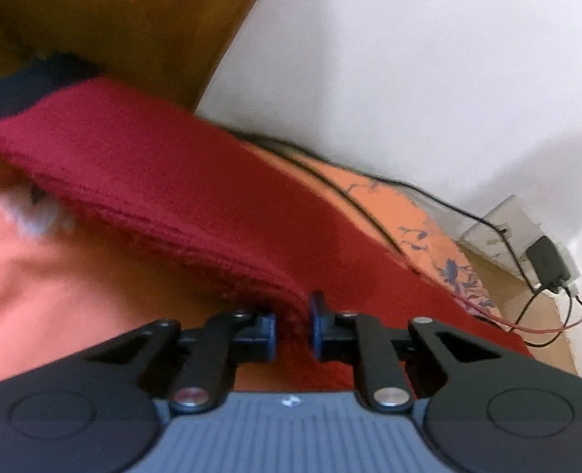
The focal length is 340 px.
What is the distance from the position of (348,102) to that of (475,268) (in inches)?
10.92

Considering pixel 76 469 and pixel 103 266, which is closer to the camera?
pixel 76 469

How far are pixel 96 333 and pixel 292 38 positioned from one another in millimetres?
220

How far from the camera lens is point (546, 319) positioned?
0.478 metres

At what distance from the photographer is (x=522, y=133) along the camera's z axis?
0.274 meters

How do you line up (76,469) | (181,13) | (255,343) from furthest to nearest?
(181,13), (255,343), (76,469)

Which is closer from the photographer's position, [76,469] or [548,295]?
[76,469]

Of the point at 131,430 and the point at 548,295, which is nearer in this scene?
the point at 131,430

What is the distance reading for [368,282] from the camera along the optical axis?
0.212 metres

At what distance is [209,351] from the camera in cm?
8.0

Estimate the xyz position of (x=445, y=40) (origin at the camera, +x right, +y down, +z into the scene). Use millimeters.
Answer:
(118, -148, 212)

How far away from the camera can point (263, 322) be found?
0.107 meters

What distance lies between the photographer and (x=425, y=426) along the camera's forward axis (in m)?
0.053

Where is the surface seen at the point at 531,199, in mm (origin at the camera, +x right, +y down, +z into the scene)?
(293, -42, 343)

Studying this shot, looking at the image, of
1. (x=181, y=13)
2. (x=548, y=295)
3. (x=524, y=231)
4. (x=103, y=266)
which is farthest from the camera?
(x=548, y=295)

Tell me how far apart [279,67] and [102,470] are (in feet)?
0.834

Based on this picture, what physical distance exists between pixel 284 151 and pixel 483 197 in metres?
0.238

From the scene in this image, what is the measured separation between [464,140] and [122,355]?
1.035 feet

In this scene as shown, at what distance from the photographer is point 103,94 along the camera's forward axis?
0.171m

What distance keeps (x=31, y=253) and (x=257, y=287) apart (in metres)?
0.114

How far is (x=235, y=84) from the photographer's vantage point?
0.242 metres

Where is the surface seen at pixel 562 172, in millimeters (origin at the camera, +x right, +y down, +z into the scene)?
(321, -72, 308)

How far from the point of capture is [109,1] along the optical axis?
0.161m
